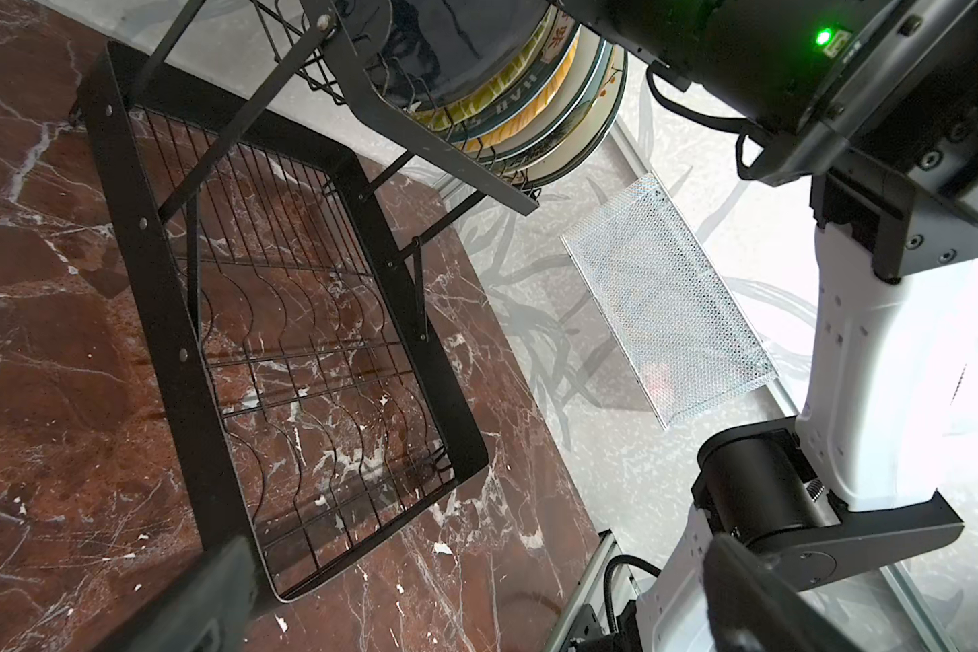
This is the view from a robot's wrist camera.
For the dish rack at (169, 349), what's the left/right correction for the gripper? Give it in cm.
left 20.1 centimetres

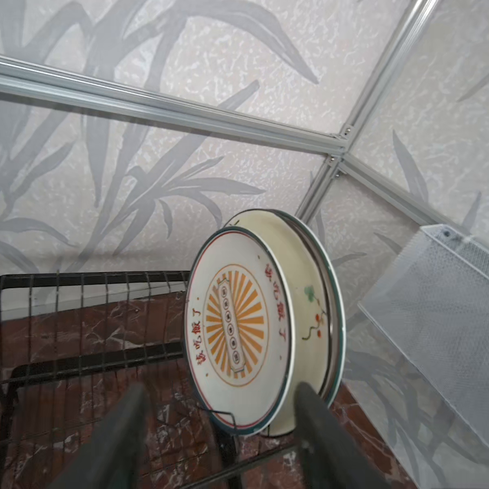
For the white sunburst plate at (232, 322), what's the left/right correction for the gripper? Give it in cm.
right 1.3 centimetres

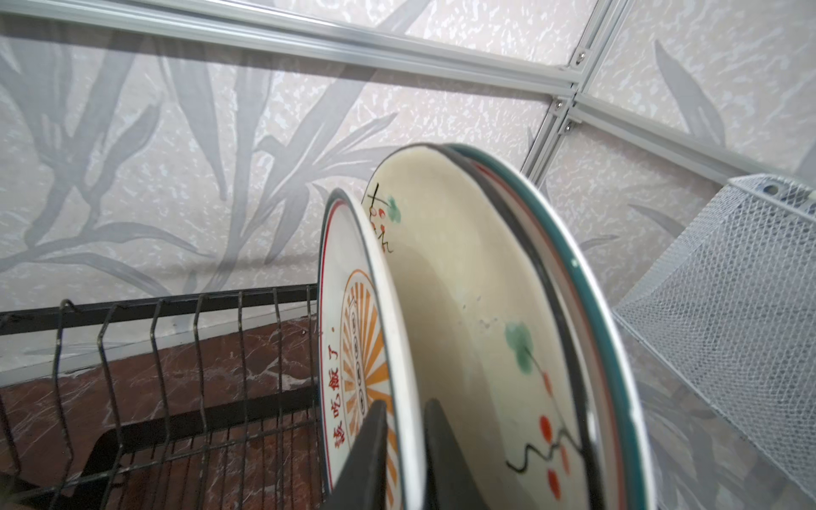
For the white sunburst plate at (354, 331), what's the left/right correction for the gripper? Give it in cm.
left 3.1 centimetres

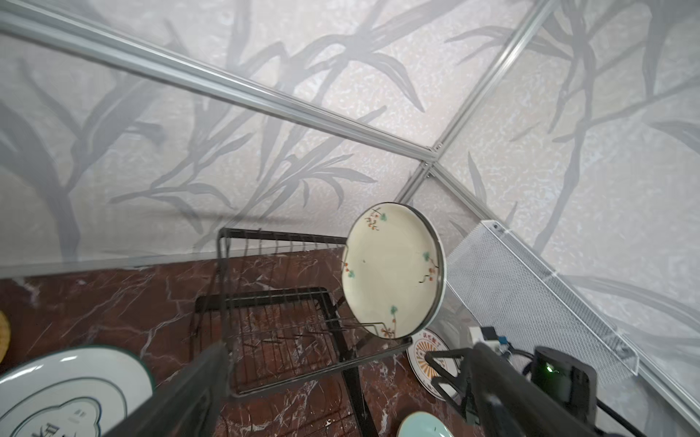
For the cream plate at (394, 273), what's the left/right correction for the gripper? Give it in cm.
right 7.3 centimetres

